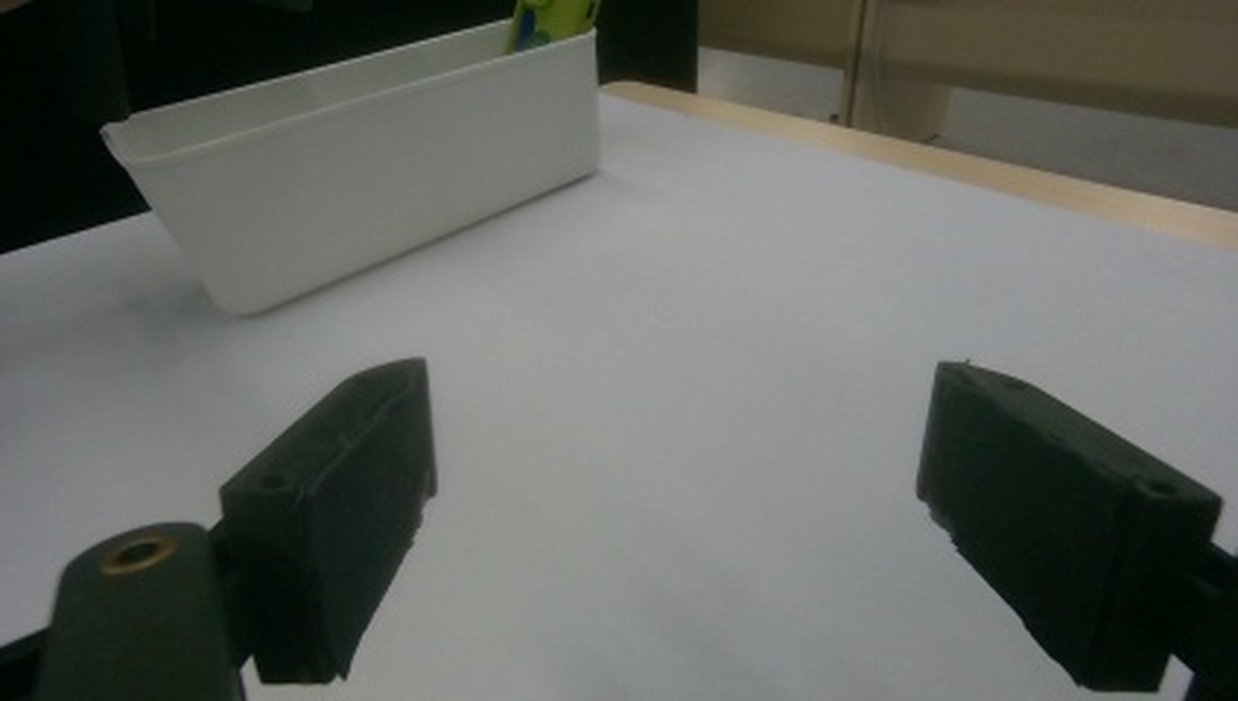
object length the white bin (centimetres) = 26
sensor-to-white bin distance (centimetres) = 33
